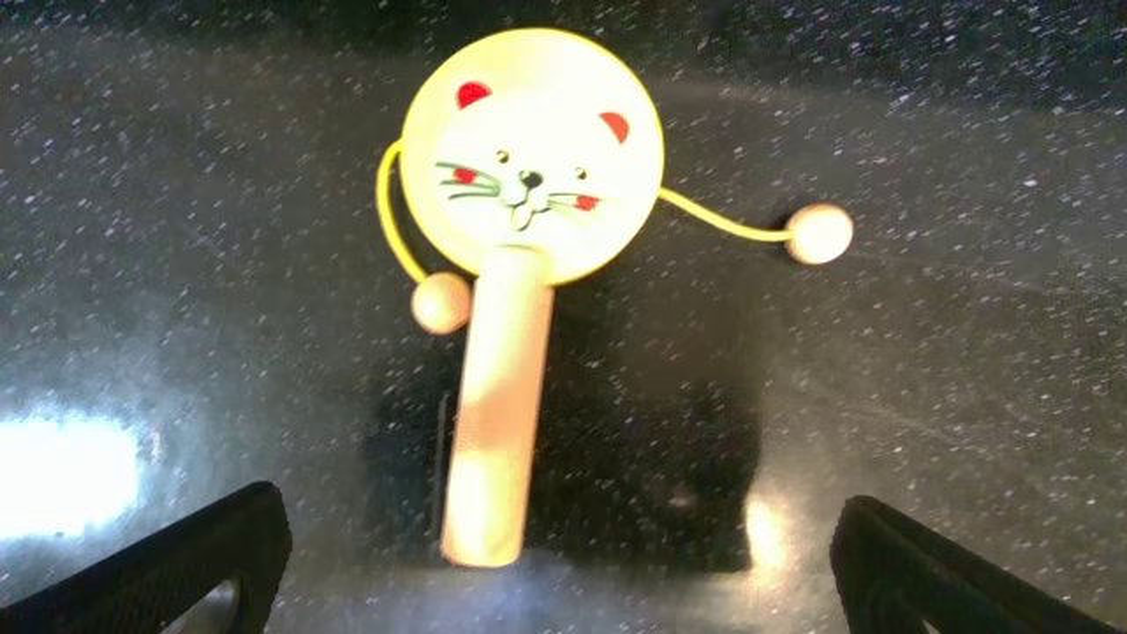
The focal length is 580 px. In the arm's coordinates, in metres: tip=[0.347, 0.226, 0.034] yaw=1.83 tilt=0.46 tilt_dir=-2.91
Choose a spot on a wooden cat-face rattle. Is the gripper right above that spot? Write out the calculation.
Wooden cat-face rattle: pixel (527, 168)
Going straight down, the gripper lands at: (561, 465)
Error right in the image ≈ -0.006 m
Error up in the image ≈ 0.058 m
Image right, in the arm's axes = (cos(yaw), sin(yaw)) = (cos(1.83), sin(1.83)) = (-0.256, 0.967)
Image up, in the arm's axes = (-sin(yaw), cos(yaw)) = (-0.967, -0.256)
Move = error right · image right + error up · image up = -0.006 · (-0.256, 0.967) + 0.058 · (-0.967, -0.256) = (-0.055, -0.021) m
Target = tip + move = (0.347, 0.226) + (-0.055, -0.021) = (0.292, 0.205) m
Distance to move = √((-0.055)² + (-0.021)²) = 0.059 m
Lined up (within 0.02 m)? 0.059 ≥ 0.02, so no
